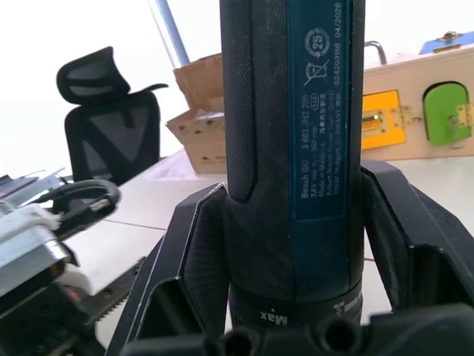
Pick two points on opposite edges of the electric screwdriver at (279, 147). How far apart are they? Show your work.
Physical size ≈ 3.1 cm
Endpoints: (226, 147), (359, 147)
Apparent size = 359 − 226 = 133 px
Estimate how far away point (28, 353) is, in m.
0.128
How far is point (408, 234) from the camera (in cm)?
6.1
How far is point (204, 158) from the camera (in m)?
0.600
